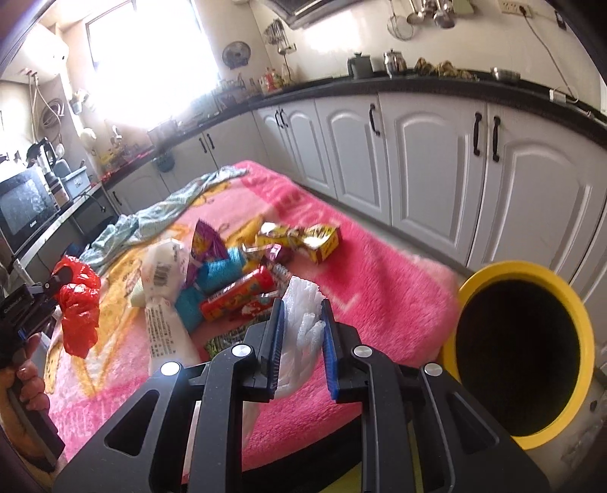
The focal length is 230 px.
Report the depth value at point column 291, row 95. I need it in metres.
1.039 m or so.
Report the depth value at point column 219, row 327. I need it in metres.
0.255 m or so.
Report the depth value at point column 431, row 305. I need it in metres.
0.204 m or so.
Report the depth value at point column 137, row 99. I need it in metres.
1.342 m or so.
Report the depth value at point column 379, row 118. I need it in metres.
0.711 m or so.
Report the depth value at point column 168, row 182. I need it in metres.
1.459 m or so.
